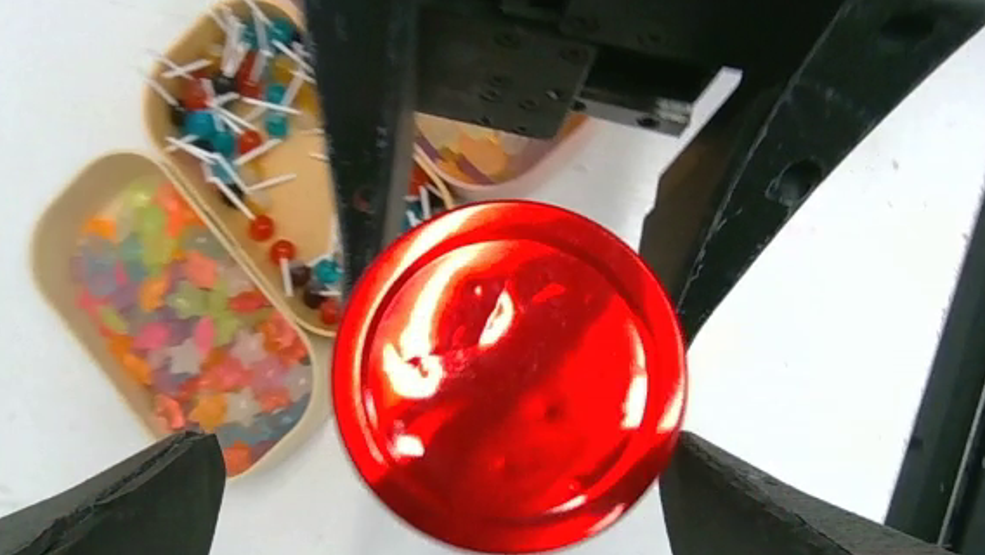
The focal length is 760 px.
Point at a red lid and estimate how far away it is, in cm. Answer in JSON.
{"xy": [508, 349], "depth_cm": 12.9}
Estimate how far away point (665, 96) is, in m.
0.191
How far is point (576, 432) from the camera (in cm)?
12.8
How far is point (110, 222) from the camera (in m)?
0.437
